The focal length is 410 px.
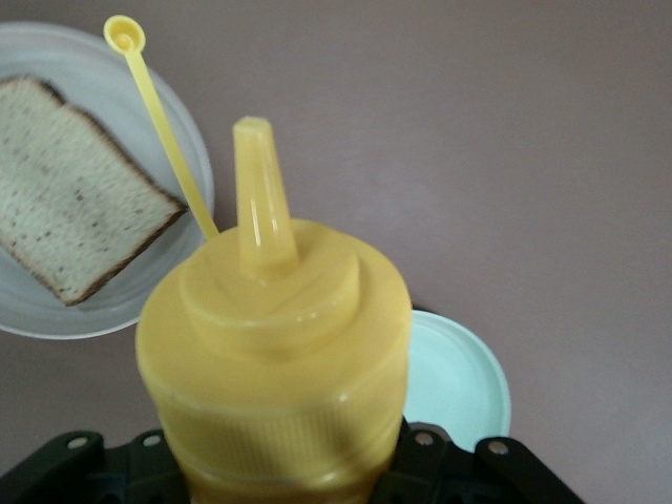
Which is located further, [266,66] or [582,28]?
[582,28]

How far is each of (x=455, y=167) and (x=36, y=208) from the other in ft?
0.982

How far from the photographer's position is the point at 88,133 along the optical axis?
0.263 meters

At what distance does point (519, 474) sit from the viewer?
9.8cm

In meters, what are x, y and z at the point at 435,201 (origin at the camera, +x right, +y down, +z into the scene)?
(0.077, -0.042, 0.322)

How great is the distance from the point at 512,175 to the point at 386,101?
0.391ft

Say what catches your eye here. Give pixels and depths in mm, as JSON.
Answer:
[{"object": "slice", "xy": [72, 200], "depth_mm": 269}, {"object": "bottle", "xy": [278, 347], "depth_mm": 72}, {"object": "plate", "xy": [134, 292], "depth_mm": 292}]

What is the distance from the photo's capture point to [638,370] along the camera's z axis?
37.7 cm

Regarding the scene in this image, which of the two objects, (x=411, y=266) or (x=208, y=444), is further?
(x=411, y=266)

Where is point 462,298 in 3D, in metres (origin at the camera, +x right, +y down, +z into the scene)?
(0.104, 0.038, 0.339)

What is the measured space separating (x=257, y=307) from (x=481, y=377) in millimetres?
311

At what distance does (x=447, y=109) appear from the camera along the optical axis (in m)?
0.311

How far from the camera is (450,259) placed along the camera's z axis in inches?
13.08

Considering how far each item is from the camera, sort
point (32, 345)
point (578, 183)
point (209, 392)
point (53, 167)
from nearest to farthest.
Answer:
1. point (209, 392)
2. point (53, 167)
3. point (32, 345)
4. point (578, 183)

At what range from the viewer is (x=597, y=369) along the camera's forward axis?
1.215 feet

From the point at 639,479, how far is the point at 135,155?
537 mm

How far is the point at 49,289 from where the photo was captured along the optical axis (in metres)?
0.276

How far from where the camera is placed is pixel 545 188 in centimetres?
33.3
